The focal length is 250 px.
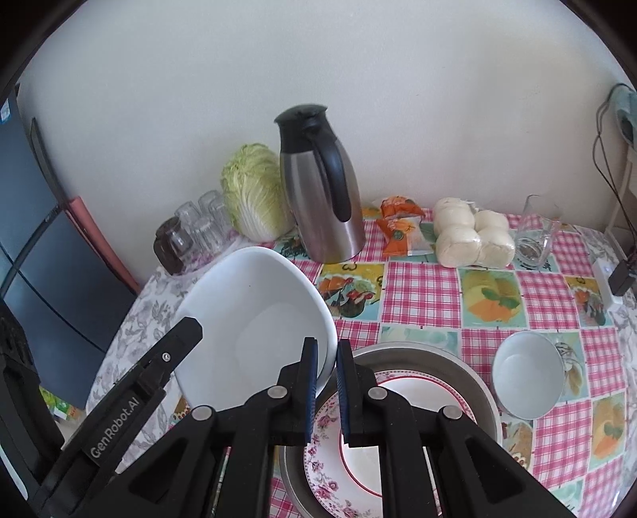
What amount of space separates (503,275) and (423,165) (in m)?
0.290

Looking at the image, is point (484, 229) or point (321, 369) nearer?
point (321, 369)

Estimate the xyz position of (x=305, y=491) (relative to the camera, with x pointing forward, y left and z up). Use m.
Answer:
(0.174, 0.017, -0.206)

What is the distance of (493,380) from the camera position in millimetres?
207

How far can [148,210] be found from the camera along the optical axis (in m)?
0.772

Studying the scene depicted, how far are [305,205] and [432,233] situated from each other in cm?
24.5

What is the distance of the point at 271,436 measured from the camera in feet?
0.201

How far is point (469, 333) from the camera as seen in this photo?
30.7 centimetres

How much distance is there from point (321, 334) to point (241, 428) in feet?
0.246

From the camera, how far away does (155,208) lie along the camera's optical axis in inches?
29.63

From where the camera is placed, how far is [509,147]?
35.5cm

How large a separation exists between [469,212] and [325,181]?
10.28 inches

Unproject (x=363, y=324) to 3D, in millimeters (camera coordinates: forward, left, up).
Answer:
(361, -61, -66)

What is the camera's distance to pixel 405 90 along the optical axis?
1.145ft

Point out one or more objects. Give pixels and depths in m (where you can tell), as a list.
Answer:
- cabbage (255, 191): 0.418 m
- small white bowl (526, 373)
- glass pitcher (538, 235)
- orange packet (402, 230): 0.410 m
- large white bowl (255, 318): 0.177 m
- steel thermos jug (323, 191)

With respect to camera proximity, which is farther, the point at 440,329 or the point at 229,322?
the point at 440,329

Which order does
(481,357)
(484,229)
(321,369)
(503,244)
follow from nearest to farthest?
(321,369) → (481,357) → (503,244) → (484,229)

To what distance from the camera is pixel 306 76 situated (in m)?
0.367
